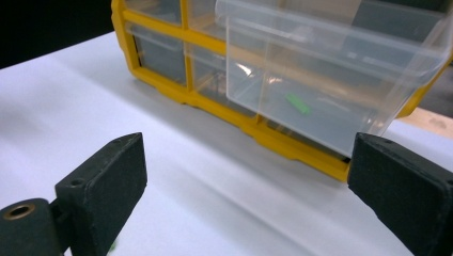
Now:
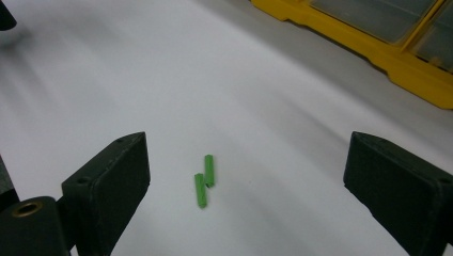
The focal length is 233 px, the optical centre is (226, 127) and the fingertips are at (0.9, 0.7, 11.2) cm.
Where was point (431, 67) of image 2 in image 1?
[276, 133]
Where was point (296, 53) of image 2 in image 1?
[190, 129]
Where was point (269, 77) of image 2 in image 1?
[169, 151]
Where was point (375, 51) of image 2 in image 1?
[241, 124]
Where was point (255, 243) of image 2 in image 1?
out of view
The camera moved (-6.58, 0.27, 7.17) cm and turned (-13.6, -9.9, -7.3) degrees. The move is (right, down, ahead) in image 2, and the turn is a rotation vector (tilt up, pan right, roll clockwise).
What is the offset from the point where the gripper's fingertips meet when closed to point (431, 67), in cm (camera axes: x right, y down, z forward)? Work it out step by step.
Match in image 1: (276, 133)
Lens distortion: small
Without the rotation = (276, 133) rotated by (13.6, 9.9, 7.3) degrees = (324, 85)
Disparity in x = 324 − 431 = -107 px
Pixels from centre = 324 − 226 = 98 px
Depth = (focal length × move right − pixels from centre × move ahead) ÷ disparity = (233 × (-6.58) − 98 × 7.17) ÷ (-107) = (-1533.14 − 702.66) ÷ (-107) = -2235.8 ÷ (-107) = 20.9 cm
Right of the camera ≈ 18.6 cm
Down from the camera ≈ -5.4 cm
From the fingertips = (right, down, depth) − fingertips = (18.6, -5.4, 20.9) − (0.9, 0.7, 11.2) = (17.7, -6.1, 9.7) cm
Would the fingertips close on that exact spot? no
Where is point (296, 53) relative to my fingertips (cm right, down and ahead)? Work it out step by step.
Match in image 1: (190, 129)
Lens distortion: small
Without the rotation = (190, 129) rotated by (13.6, 9.9, 7.3) degrees = (234, 71)
Disparity in x = 234 − 296 = -62 px
Pixels from centre = 234 − 226 = 8 px
Depth = (focal length × move right − pixels from centre × move ahead) ÷ disparity = (233 × (-6.58) − 8 × 7.17) ÷ (-62) = (-1533.14 − 57.36) ÷ (-62) = -1590.5 ÷ (-62) = 25.7 cm
Right of the camera = (x − centre x) × depth ÷ focal length = (296 − 226) × 25.7 ÷ 233 = 7.7 cm
Down from the camera = (y − centre y) × depth ÷ focal length = (53 − 127) × 25.7 ÷ 233 = -8.2 cm
From the fingertips = (right, down, depth) − fingertips = (7.7, -8.2, 25.7) − (0.9, 0.7, 11.2) = (6.8, -8.9, 14.5) cm
Would the fingertips close on that exact spot? no
